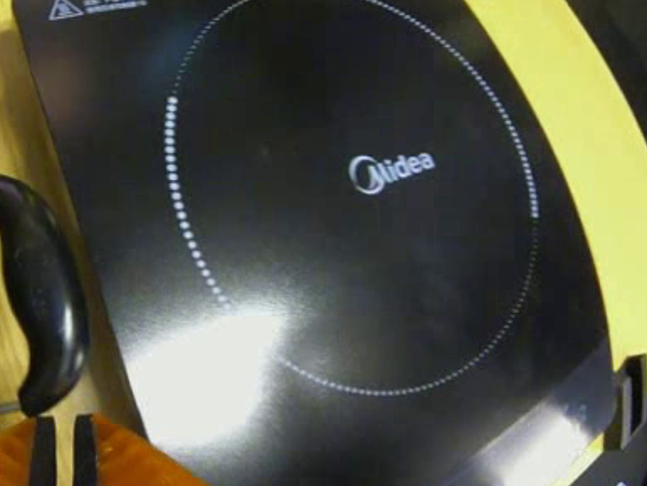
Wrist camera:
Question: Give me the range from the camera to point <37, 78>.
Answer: 16.3 cm.

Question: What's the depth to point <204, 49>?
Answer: 20.0 cm.

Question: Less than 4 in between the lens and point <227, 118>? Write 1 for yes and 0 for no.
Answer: 0

